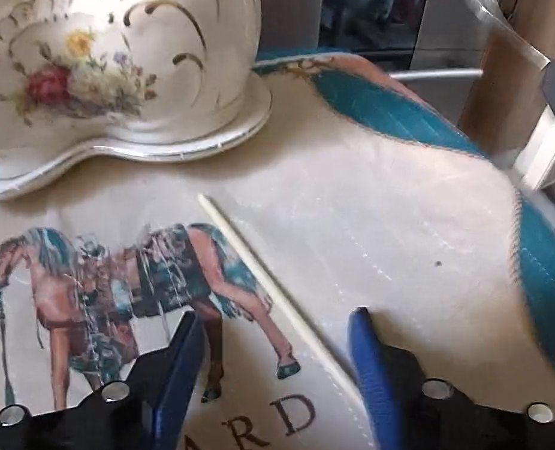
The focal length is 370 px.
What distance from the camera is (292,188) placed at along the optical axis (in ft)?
0.576

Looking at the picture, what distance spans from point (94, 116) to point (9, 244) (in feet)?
0.250

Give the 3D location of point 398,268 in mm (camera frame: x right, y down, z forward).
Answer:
(50, 18, 146)

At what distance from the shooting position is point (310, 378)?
11.6 cm

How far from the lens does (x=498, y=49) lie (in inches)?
24.03

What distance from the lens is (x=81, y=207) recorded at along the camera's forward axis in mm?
163

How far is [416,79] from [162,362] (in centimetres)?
59.4

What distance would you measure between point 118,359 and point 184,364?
41mm

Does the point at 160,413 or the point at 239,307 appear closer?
the point at 160,413

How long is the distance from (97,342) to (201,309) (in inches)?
1.66

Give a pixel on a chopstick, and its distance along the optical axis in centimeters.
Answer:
[271, 284], 14.0 centimeters

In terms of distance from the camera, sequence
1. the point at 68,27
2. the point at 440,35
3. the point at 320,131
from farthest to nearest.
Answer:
the point at 440,35
the point at 320,131
the point at 68,27

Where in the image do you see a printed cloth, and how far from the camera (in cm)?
(428,218), 16.6 cm

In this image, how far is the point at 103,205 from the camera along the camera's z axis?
16.5cm

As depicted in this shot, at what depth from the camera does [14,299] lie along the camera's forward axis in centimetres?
12.8

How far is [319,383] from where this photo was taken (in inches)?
4.54

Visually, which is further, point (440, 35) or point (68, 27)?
point (440, 35)

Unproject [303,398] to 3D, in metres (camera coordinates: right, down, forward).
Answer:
(0.009, 0.057, 0.112)

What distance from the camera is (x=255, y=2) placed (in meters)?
0.143
